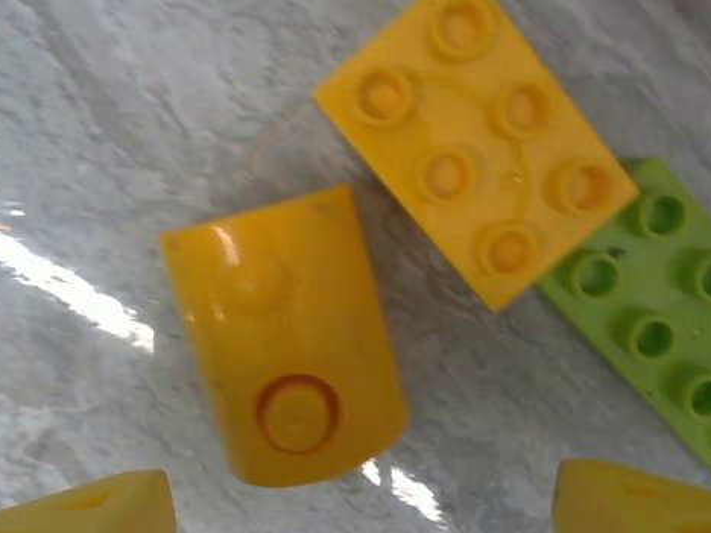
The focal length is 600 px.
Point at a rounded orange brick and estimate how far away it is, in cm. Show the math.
Location: (286, 343)
Edges: (254, 212), (326, 479)
Size in the image = √((326 - 254)² + (479 - 212)²) = 277 px
Actual size ≈ 4.3 cm
Depth = focal length · actual size / size in the image = 600 · 4.3 / 277 = 9.3 cm
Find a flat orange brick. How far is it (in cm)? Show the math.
Location: (491, 131)
Edges: (386, 27), (572, 250)
Size in the image = √((572 - 386)² + (250 - 27)²) = 290 px
Actual size ≈ 4.7 cm
Depth = focal length · actual size / size in the image = 600 · 4.7 / 290 = 9.7 cm
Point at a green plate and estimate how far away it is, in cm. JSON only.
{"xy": [688, 321], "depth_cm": 11.2}
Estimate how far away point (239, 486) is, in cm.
12.4
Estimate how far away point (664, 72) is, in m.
0.11
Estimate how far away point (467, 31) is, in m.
0.09
